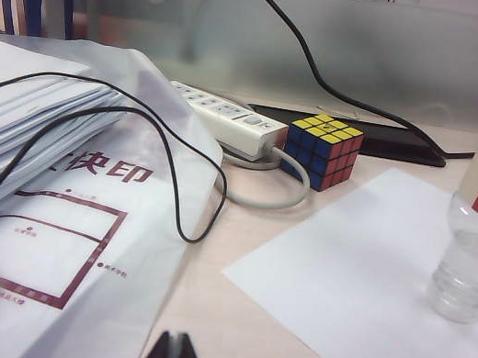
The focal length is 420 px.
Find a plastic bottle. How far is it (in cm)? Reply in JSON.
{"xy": [466, 281], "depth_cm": 29.2}
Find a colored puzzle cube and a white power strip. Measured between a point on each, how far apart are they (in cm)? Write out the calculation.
Colored puzzle cube: at (323, 143), depth ≈ 42.2 cm
White power strip: at (249, 134), depth ≈ 45.1 cm
Gap across the image ≈ 7.3 cm
Depth gap = 45.1 − 42.2 = 2.9 cm
Total distance = √(gap across the image² + depth gap²) = √(7.3² + 2.9²) = 7.9 cm
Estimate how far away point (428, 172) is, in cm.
51.3
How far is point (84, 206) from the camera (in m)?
0.322
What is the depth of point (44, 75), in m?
0.400
